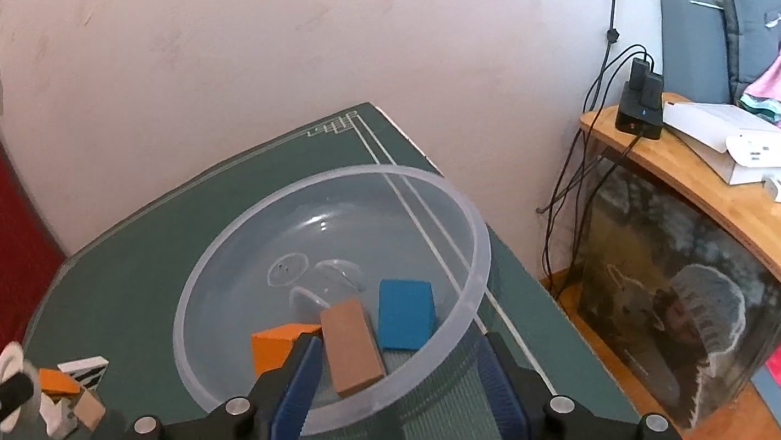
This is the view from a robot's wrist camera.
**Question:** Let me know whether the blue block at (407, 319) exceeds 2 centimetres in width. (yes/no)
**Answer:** Yes.

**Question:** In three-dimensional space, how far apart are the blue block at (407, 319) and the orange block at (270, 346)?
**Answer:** ~7.8 centimetres.

